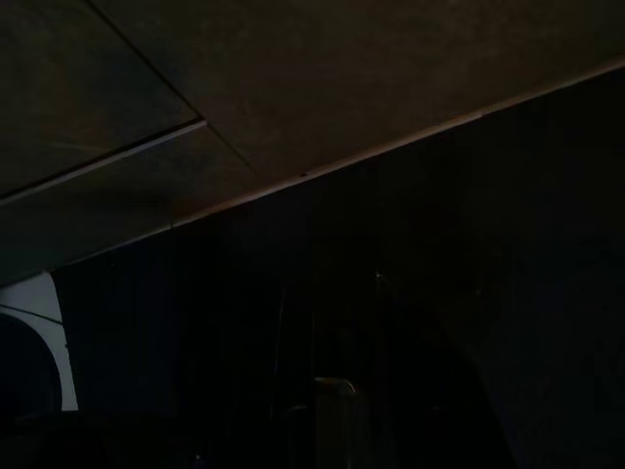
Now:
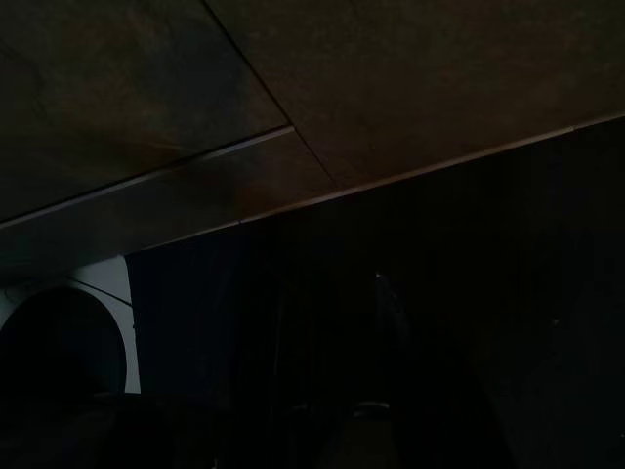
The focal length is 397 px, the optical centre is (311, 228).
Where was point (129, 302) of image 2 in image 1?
[59, 320]
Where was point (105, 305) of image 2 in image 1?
[32, 326]
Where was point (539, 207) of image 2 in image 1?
[457, 189]
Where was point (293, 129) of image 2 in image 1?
[205, 124]
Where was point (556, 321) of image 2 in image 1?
[479, 294]
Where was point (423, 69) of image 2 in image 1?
[322, 58]
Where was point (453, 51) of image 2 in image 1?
[347, 39]
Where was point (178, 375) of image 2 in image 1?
[118, 390]
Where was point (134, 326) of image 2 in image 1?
[67, 345]
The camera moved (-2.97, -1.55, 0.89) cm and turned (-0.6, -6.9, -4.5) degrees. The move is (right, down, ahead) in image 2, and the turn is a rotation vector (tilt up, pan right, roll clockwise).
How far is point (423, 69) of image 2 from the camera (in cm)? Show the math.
Match in image 1: (322, 58)
Lens distortion: small
Without the rotation = (322, 58) rotated by (0.6, 6.9, 4.5) degrees = (384, 54)
Shift in x = 384 − 423 = -39 px
Pixels from centre = 384 − 311 = 73 px
Depth = (focal length × move right − pixels from centre × move ahead) ÷ shift = (397 × (-2.97) − 73 × 0.89) ÷ (-39) = (-1179.09 − 64.97) ÷ (-39) = -1244.06 ÷ (-39) = 31.9 cm
